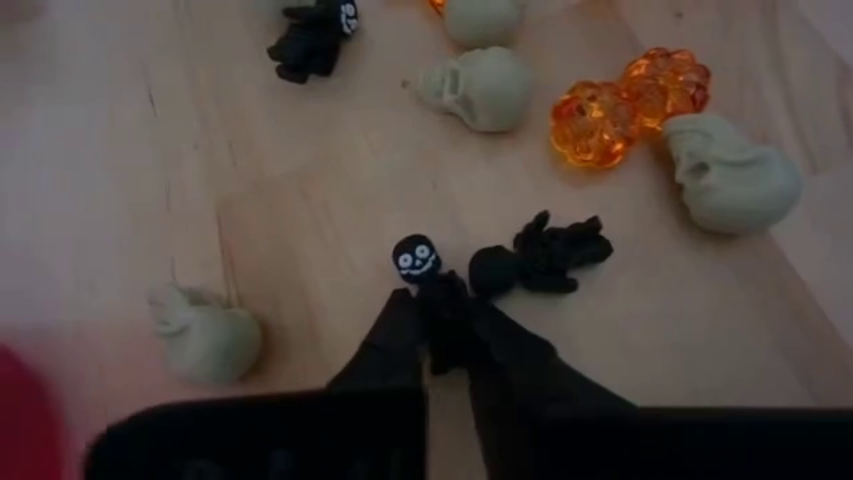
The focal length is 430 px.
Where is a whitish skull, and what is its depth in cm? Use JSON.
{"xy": [739, 179], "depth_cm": 10.0}
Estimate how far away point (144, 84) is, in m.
0.148
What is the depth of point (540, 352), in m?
0.077
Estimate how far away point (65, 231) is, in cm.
13.5
